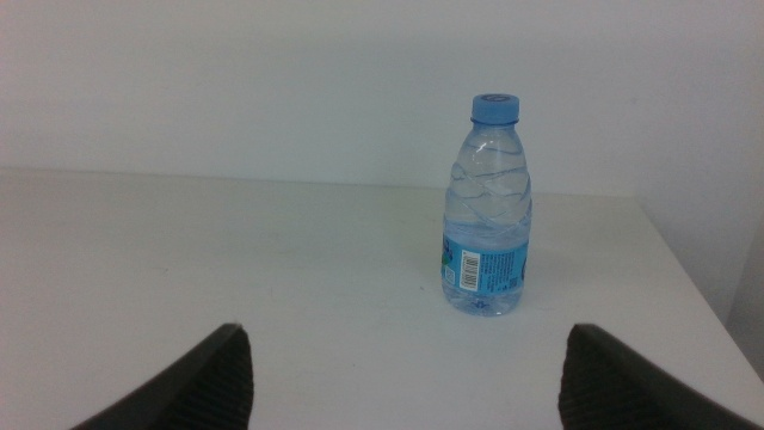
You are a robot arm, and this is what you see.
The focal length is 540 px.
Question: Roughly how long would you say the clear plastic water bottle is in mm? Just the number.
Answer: 163

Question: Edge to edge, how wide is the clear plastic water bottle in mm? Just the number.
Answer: 62

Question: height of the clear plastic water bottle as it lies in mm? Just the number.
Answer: 160

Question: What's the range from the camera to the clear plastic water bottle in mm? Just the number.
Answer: 380

